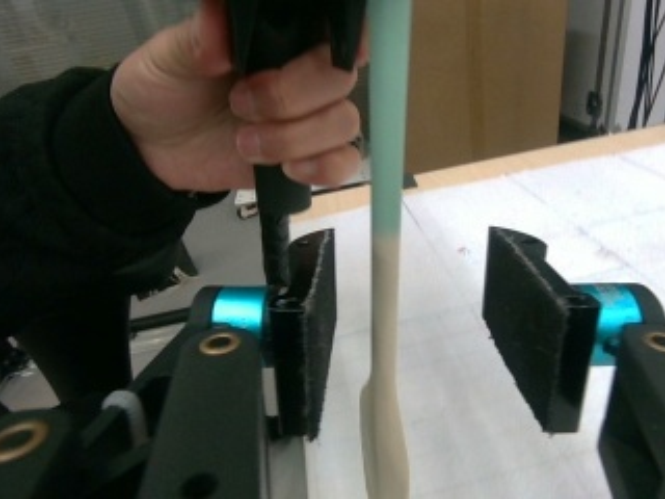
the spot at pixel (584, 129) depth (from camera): 82.6 inches
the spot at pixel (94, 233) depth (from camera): 10.0 inches
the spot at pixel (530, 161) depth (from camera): 20.8 inches
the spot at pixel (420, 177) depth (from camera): 22.7 inches
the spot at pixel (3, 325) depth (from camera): 11.8 inches
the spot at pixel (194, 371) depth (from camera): 2.6 inches
